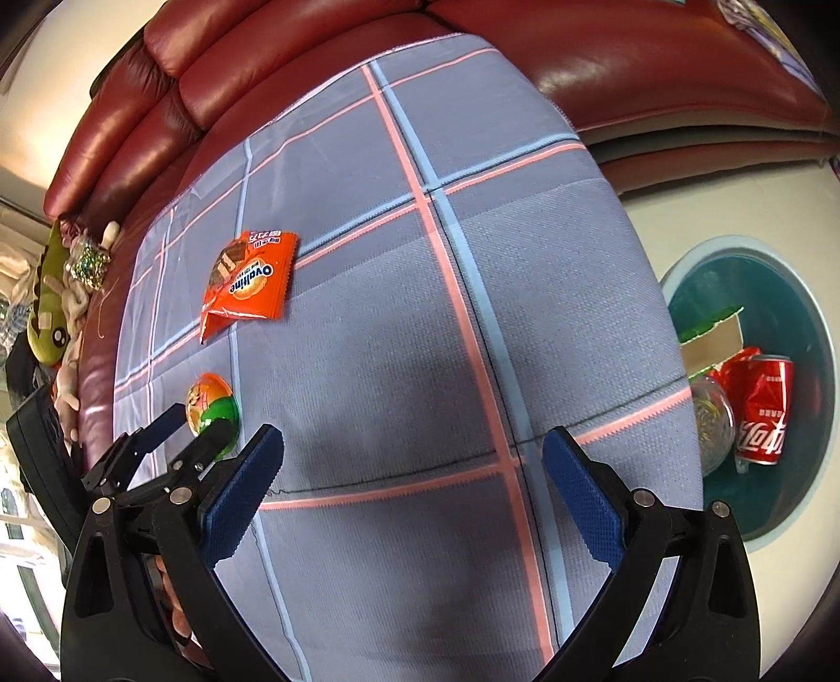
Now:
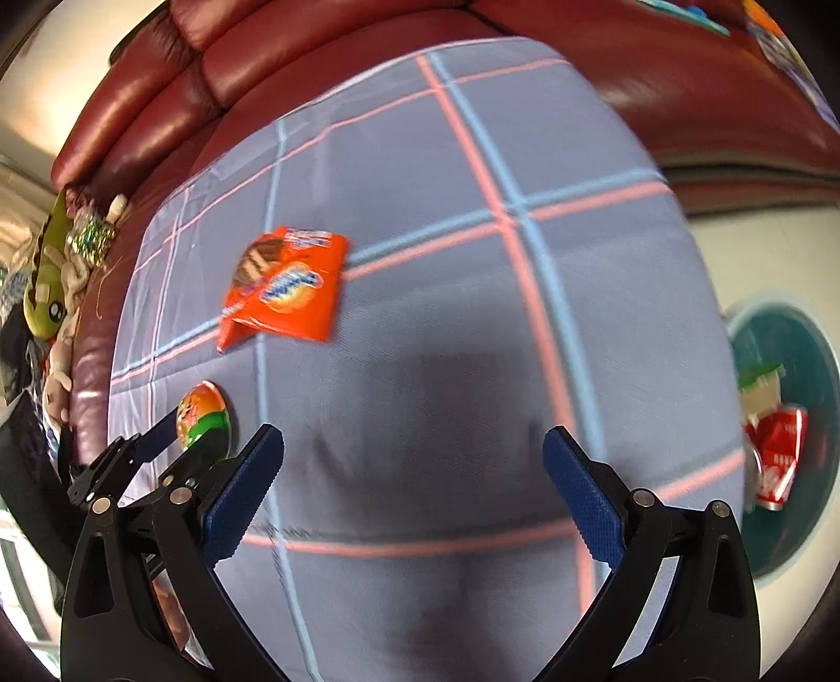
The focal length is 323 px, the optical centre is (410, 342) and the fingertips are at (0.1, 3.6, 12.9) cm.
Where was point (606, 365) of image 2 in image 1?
[516, 311]
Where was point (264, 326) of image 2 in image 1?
[231, 313]
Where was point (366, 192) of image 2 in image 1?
[313, 194]
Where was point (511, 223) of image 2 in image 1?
[427, 201]
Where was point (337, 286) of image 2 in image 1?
[289, 274]
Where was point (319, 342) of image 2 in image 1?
[274, 319]
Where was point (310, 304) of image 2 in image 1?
[264, 289]
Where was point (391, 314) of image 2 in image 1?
[331, 290]
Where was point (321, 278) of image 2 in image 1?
[273, 267]
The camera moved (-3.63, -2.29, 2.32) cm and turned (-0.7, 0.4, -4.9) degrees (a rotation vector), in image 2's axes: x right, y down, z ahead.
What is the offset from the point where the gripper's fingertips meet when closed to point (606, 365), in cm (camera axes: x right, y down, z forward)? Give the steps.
Match in image 1: (516, 311)
Lens distortion: too large to triangulate
Depth ~ 12.3 cm
Right of the camera ~ 8.6 cm
Down from the camera ~ 1.0 cm
Offset = (right, down, depth) - fingertips = (8.6, 1.0, 12.3) - (0.1, 3.6, 12.9) = (8.5, -2.6, -0.6) cm
Is that point where the fingertips would close? no
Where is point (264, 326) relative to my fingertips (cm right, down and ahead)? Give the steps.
Match in image 1: (231, 313)
Lens distortion: too large to triangulate
Depth ~ 16.3 cm
Right of the camera ~ -7.9 cm
Down from the camera ~ -0.9 cm
Offset = (right, down, depth) - fingertips = (-7.9, -0.9, 16.3) - (0.1, 3.6, 12.9) = (-8.0, -4.5, 3.4) cm
Is that point where the fingertips would close? no
